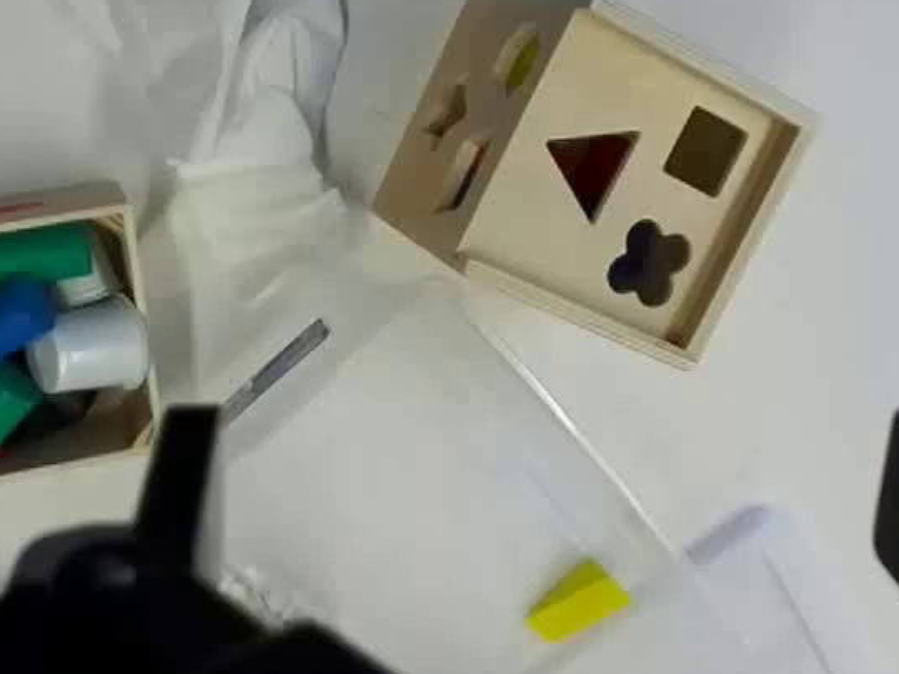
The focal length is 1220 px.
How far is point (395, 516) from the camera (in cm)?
75.7
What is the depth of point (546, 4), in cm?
58.0
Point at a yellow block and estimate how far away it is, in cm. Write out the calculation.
Position in the image: (578, 603)
Edge pixels: (542, 640), (609, 573)
Size in the image = sqrt((609 - 542)^2 + (640 - 573)^2) = 95 px
True size ≈ 6.3 cm
Depth = focal length * true size / size in the image = 1220 * 6.3 / 95 = 80.9 cm
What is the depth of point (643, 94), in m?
0.573
